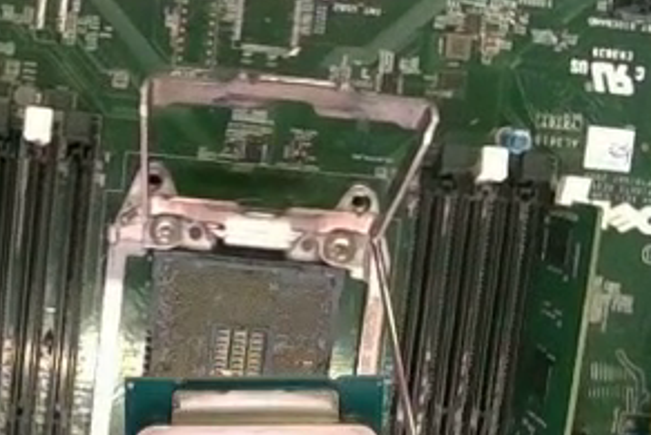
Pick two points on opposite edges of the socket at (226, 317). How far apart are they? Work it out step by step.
Real size ≈ 5.2 cm
Endpoints: (149, 313), (341, 325)
Size in pixels = √((341 - 149)² + (325 - 313)²) = 192 px
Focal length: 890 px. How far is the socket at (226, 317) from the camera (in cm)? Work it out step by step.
Distance = focal length · real size / size in pixels = 890 · 5.2 / 192 = 24.1 cm
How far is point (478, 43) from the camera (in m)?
0.24
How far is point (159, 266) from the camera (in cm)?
23.8
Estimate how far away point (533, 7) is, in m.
0.24
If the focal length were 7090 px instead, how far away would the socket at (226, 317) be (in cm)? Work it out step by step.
Distance = focal length · real size / size in pixels = 7090 · 5.2 / 192 = 192.0 cm
